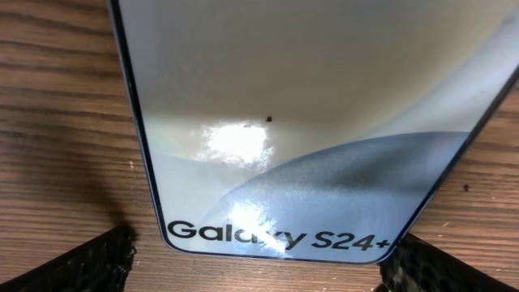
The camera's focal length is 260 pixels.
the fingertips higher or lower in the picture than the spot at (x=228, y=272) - higher
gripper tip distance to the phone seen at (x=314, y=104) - 2.3 inches
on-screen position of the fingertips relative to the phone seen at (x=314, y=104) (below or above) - below
